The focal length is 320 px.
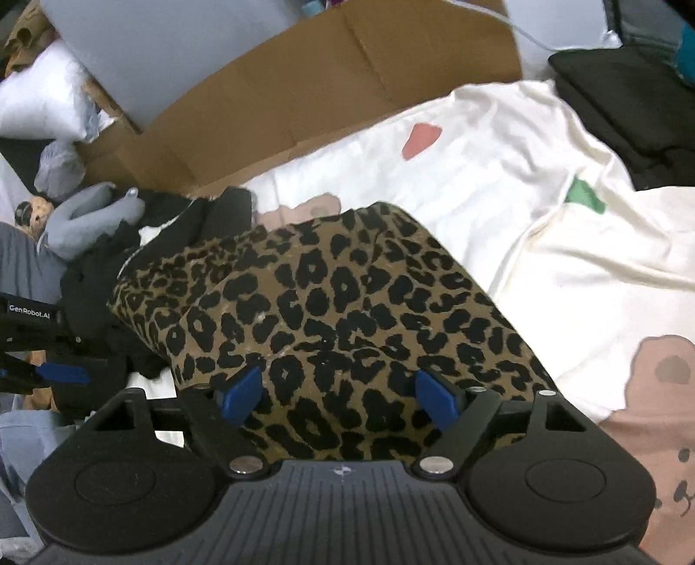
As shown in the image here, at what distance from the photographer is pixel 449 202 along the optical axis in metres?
0.32

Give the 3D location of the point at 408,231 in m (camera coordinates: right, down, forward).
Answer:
(0.051, -0.057, 0.262)

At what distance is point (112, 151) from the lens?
60.1cm

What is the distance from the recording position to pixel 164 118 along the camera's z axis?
568 mm

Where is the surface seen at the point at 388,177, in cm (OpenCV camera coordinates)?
(5.4, -15.1, 38.5)

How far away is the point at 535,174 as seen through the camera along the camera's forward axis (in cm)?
28.3

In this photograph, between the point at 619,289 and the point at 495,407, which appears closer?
the point at 495,407

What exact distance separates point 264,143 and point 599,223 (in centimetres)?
60.3

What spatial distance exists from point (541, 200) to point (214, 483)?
326 mm

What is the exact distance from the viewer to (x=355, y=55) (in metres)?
0.43

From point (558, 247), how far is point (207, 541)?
29.2 cm

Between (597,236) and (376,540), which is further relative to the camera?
(597,236)

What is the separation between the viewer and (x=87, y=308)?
1.451 ft

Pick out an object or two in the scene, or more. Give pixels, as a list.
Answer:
- leopard garment (339, 313)
- folded black garment (629, 100)

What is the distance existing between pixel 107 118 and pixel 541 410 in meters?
0.88

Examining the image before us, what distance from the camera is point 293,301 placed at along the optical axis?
228 millimetres

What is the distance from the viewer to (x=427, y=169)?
361 mm

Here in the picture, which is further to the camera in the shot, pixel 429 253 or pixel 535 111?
pixel 535 111
